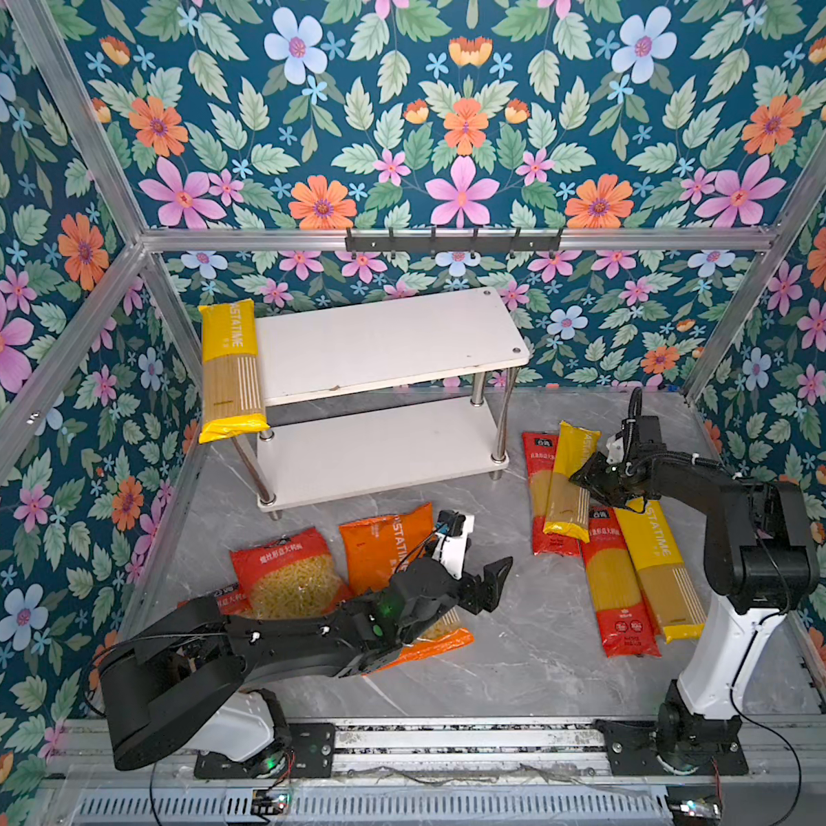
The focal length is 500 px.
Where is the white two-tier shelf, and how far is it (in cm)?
(416, 389), 126.7 cm
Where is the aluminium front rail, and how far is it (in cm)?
(524, 748), 76.7 cm
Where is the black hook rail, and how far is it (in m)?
(392, 244), 0.933 m
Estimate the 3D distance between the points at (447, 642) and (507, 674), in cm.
11.2
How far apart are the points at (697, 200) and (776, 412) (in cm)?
43.1
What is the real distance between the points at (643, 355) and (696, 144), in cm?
46.5
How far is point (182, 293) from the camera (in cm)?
106.5
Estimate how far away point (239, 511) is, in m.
1.031
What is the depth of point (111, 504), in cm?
91.5
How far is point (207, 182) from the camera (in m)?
0.878
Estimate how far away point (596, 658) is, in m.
0.843
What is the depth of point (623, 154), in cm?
84.4
